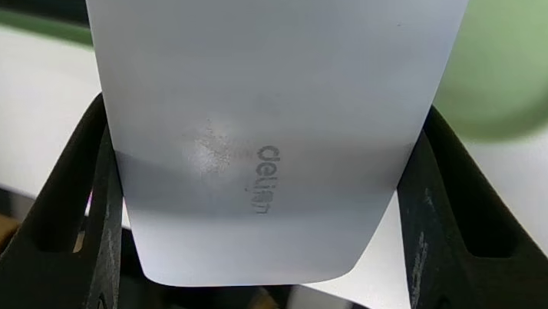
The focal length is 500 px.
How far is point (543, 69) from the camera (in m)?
0.22
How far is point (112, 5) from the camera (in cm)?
9.3
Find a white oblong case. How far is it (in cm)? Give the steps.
Position in the image: (283, 32)
Edges: (97, 63), (446, 63)
Size in the image = 446 - 97 = 349 px
Real size: about 7.0 cm
Depth = focal length * real size / size in the image = 500 * 7.0 / 349 = 10.0 cm
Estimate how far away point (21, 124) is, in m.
0.34
